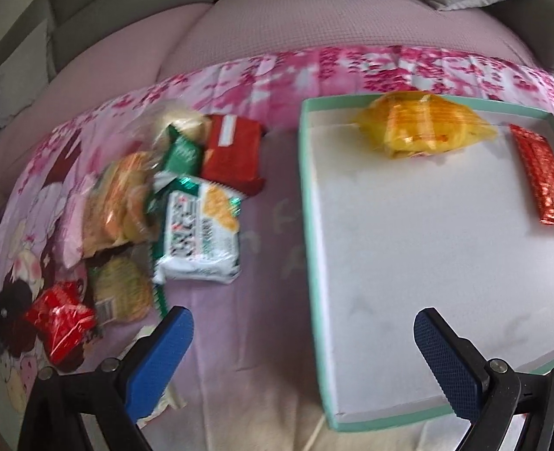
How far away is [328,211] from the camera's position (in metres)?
0.18

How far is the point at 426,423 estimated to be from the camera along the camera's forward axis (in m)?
0.11

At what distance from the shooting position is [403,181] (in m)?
0.18

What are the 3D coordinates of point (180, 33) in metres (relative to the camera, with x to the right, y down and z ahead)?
(-0.249, -0.467, 0.498)

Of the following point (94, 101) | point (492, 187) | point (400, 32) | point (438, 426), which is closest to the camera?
point (438, 426)

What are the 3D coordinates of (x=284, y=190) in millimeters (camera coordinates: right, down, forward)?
(5, -27, 200)

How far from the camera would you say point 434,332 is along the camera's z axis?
79mm

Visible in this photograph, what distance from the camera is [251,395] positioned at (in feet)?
0.47

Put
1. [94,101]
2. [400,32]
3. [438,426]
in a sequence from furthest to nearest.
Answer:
[94,101] > [400,32] > [438,426]

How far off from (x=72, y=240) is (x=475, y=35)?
613mm

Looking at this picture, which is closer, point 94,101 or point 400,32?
point 400,32

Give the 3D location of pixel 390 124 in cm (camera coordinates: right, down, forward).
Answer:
(7.7, -7.0, 16.2)

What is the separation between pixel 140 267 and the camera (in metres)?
0.18

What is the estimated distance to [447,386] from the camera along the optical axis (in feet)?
0.21

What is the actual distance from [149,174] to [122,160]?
0.04m

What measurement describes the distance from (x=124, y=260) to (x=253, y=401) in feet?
0.45

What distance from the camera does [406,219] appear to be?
168 millimetres

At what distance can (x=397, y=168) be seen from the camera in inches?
7.37

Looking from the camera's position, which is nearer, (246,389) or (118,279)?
(246,389)

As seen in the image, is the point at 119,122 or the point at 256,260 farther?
the point at 119,122

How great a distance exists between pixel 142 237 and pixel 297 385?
156 millimetres

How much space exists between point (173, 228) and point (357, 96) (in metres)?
0.17

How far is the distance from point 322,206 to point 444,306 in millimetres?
108
